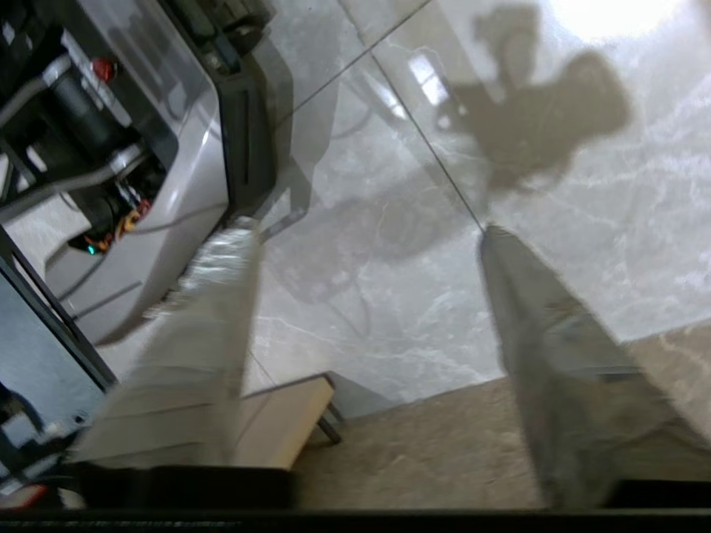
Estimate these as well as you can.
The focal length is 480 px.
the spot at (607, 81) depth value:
60.9 cm
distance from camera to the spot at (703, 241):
65.5 cm
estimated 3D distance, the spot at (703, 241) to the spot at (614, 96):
23.1 cm
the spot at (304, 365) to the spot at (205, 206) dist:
51.3 cm
